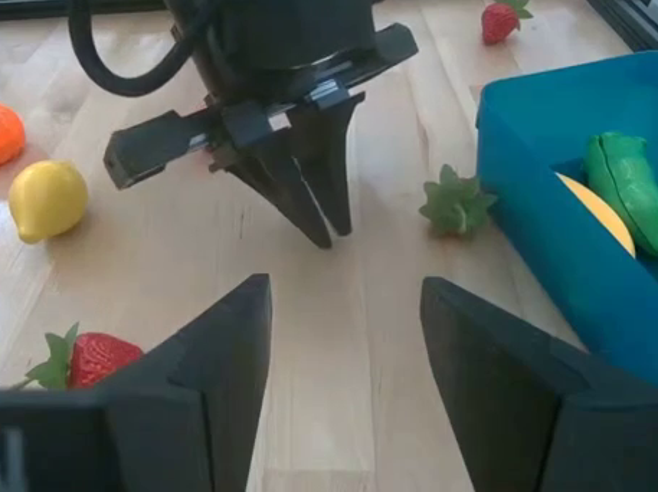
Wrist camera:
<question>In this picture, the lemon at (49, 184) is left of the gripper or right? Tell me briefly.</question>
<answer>Left, judging by the image.</answer>
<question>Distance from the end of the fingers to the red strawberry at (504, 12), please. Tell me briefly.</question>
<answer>I estimate 40.6 centimeters.</answer>
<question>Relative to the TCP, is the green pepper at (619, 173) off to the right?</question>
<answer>Yes</answer>
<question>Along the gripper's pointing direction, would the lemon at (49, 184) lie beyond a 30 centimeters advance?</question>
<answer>No</answer>
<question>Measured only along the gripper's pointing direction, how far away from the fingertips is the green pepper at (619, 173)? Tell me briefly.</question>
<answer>15.9 centimeters.</answer>
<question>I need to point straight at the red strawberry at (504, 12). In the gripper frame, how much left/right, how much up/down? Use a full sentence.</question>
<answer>The gripper should go 17.0 centimeters to the right and 9.2 centimeters up.</answer>
